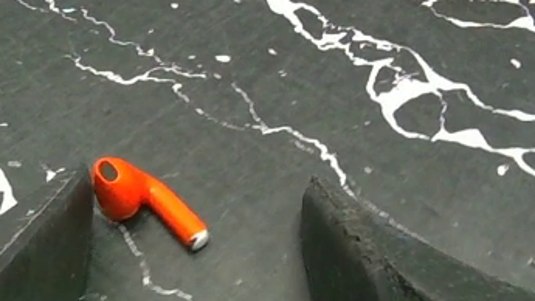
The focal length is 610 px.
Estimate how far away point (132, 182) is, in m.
0.152
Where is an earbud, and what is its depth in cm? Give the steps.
Location: (124, 190)
Opposite edges: (93, 176), (207, 242)
Apparent size = √((207 − 93)² + (242 − 176)²) = 132 px
True size ≈ 3.2 cm
Depth = focal length × true size ÷ apparent size = 610 × 3.2 ÷ 132 = 14.8 cm
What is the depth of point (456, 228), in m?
0.146
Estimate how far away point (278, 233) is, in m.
0.149
